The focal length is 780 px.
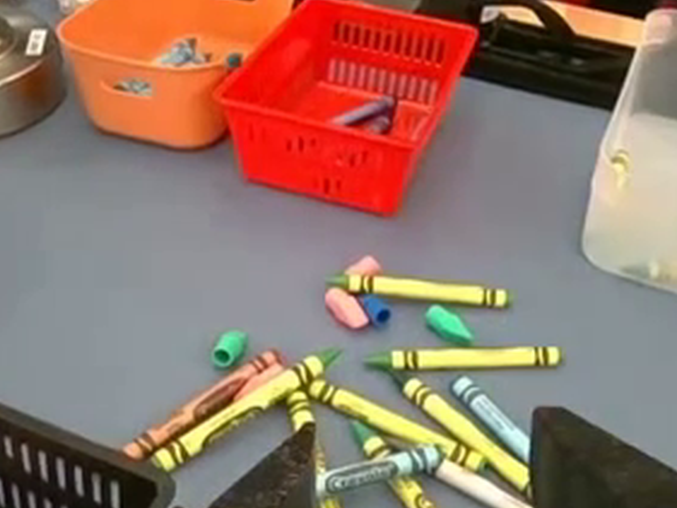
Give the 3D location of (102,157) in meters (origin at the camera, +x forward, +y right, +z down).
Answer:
(0.459, -0.138, -0.056)

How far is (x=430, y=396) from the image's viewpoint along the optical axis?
1.079 ft

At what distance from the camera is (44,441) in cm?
24.5

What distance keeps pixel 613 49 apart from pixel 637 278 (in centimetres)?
23.1

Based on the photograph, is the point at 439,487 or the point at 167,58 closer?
the point at 439,487

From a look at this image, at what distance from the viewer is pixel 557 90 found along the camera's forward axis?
1.796 feet

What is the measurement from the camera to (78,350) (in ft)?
1.128

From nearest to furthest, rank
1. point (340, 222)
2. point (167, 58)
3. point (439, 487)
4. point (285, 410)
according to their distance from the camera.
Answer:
point (439, 487)
point (285, 410)
point (340, 222)
point (167, 58)

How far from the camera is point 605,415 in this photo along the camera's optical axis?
1.105 feet

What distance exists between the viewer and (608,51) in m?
0.566

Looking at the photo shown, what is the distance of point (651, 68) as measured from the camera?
0.502 m

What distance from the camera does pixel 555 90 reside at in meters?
0.548

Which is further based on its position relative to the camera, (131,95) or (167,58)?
(167,58)

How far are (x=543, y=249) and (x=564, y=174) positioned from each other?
0.078 metres

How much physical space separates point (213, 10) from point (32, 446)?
1.277ft

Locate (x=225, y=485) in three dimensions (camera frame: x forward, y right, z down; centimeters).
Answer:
(29.1, -4.3, 8.8)

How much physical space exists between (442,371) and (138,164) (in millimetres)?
221

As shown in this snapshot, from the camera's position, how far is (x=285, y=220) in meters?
0.425

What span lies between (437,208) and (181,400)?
0.191 meters

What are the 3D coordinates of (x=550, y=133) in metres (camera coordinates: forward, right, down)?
(0.516, 0.138, -0.078)

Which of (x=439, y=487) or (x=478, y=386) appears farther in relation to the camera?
(x=478, y=386)

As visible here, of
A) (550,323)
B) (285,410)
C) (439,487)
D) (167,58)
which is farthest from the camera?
(167,58)

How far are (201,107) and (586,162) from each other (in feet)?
0.779
